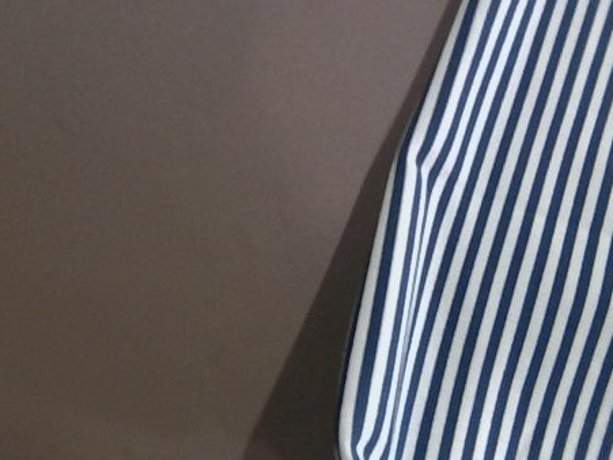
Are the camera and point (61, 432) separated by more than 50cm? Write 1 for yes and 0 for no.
0
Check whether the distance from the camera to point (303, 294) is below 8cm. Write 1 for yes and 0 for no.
0
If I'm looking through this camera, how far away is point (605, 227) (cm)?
18.4cm.
